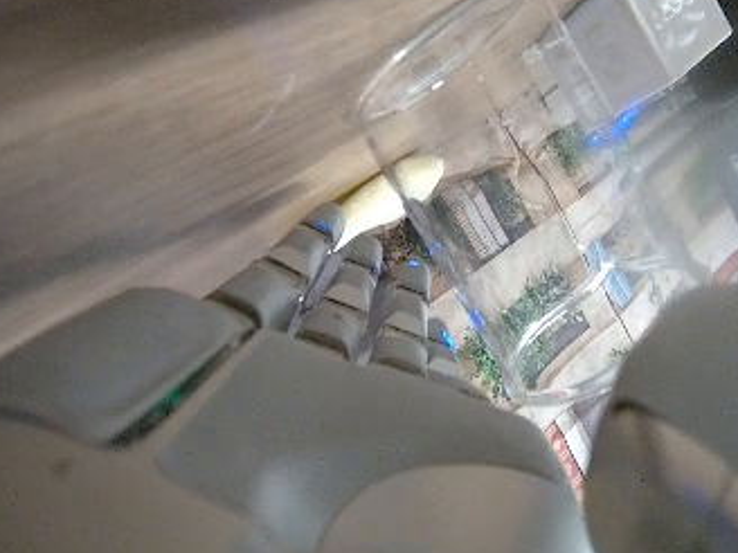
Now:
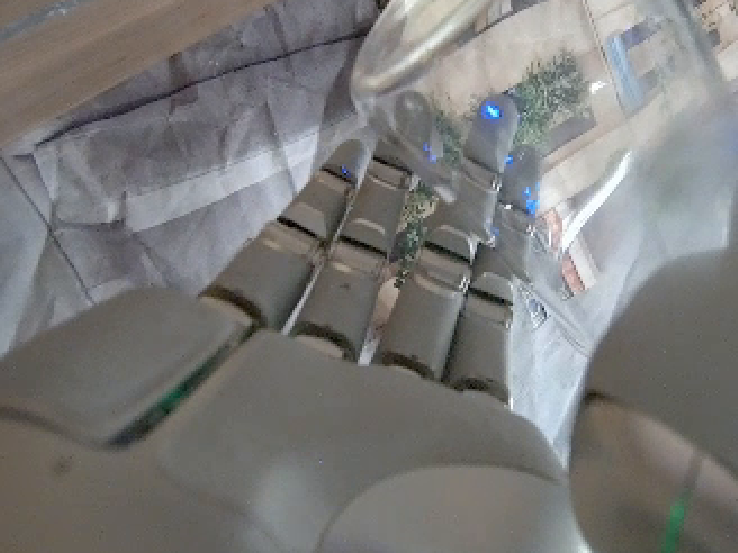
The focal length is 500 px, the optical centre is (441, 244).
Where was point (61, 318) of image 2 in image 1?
out of view
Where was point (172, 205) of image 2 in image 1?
hidden
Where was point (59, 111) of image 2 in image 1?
hidden
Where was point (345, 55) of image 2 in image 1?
hidden
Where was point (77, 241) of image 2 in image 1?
hidden
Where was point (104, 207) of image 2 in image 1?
hidden
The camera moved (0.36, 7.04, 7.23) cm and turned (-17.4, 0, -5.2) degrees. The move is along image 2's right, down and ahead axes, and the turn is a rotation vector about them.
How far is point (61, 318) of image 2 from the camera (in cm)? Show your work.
In image 1: out of view, so can't triangulate
Estimated depth ≈ 52.0 cm
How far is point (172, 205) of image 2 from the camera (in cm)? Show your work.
In image 1: hidden, so can't triangulate
Estimated depth ≈ 55.7 cm
